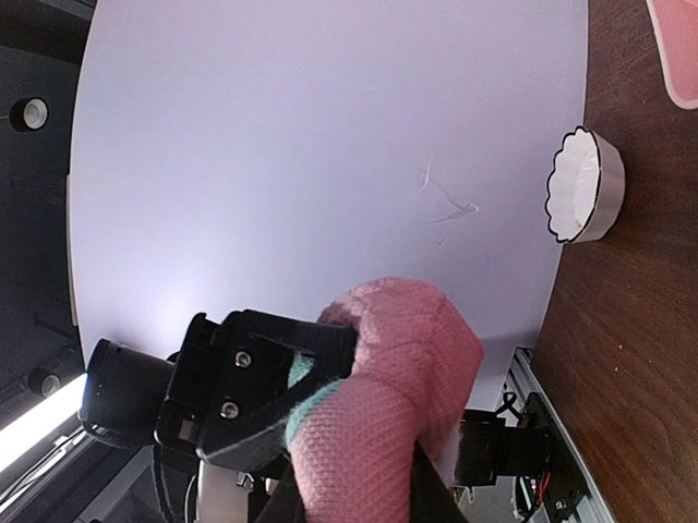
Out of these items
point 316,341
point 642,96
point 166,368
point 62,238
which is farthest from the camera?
point 62,238

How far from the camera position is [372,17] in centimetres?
49.5

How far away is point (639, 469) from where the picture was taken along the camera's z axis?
210 millimetres

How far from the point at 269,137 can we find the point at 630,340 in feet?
1.827

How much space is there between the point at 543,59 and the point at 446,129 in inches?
8.01

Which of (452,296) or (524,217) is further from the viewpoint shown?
(452,296)

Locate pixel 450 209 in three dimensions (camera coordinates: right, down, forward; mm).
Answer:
(147, -75, 547)

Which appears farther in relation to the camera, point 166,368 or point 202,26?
point 202,26

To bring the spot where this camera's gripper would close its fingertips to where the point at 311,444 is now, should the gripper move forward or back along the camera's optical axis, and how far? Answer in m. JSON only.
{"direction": "back", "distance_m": 0.020}

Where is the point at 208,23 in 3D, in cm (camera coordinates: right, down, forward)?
(-25.6, -41.5, 52.4)

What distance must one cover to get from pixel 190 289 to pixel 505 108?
2.040ft

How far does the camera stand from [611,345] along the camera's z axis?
1.014 ft

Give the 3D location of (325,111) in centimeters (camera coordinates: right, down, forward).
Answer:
(-4.4, -22.7, 53.8)

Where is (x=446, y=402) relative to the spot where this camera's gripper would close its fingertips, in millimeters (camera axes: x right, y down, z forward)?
(24, -14, 4)

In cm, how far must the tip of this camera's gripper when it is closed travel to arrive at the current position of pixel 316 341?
3.7

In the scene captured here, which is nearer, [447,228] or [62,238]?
[447,228]

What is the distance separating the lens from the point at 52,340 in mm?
1958

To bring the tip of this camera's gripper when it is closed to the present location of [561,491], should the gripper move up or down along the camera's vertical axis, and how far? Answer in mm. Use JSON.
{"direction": "down", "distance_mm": 200}

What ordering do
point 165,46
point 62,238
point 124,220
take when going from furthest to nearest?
point 62,238 > point 124,220 > point 165,46

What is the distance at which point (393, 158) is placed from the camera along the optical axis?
54.2 cm

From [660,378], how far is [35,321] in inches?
120.80

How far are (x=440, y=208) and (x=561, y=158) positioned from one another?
199mm

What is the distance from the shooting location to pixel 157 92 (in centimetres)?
56.2

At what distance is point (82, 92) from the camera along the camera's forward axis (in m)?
0.580

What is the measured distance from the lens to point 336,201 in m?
0.569

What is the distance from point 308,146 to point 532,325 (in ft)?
1.540

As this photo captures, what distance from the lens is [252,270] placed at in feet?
2.016
